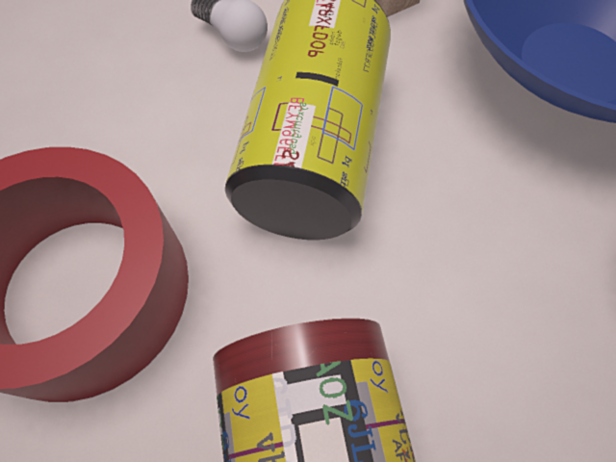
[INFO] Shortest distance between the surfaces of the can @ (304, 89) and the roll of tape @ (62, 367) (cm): 3.0
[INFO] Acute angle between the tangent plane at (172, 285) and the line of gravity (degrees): 0
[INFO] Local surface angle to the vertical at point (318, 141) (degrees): 75
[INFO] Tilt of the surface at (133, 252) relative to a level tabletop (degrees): 0
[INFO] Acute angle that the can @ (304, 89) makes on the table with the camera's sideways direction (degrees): 79
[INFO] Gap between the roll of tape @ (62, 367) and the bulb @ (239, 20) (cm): 11.5
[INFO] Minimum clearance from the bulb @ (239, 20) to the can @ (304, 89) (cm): 1.7
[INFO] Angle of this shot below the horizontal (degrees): 65
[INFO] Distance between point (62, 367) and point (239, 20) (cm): 21.3
